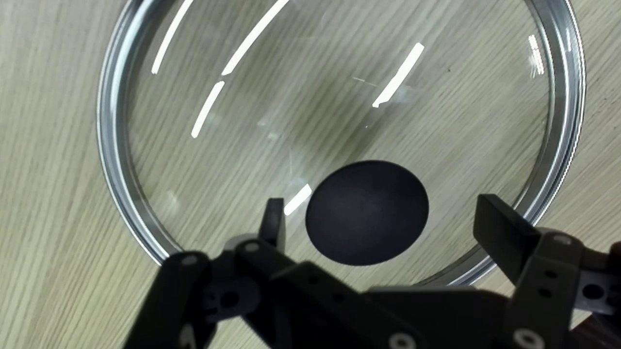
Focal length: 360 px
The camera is 0.204 m above the table.
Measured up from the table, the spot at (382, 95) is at 0.000 m.
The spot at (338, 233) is 0.075 m above the table.
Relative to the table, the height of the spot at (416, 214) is 0.073 m.
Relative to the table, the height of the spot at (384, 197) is 0.073 m.
